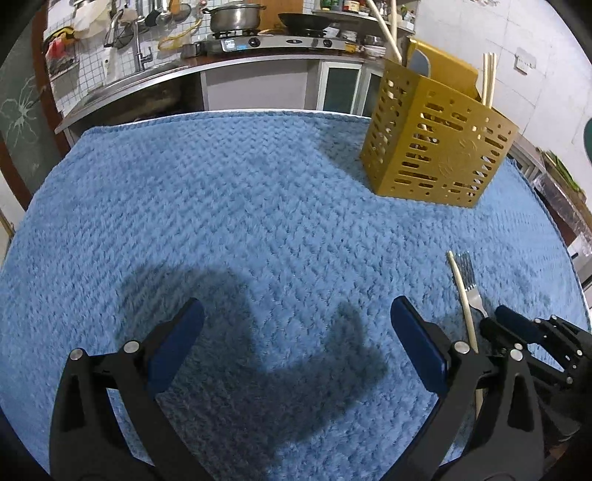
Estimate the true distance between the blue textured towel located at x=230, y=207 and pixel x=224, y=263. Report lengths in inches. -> 2.2
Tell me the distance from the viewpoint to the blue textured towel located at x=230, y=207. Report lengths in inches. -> 7.6
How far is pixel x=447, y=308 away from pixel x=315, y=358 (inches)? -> 4.5
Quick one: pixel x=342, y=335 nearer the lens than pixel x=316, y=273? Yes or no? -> yes
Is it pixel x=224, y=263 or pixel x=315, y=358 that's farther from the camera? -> pixel x=224, y=263
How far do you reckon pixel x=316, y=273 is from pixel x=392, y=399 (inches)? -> 4.2
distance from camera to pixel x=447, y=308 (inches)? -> 5.9
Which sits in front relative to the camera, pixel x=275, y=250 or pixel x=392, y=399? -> pixel x=392, y=399
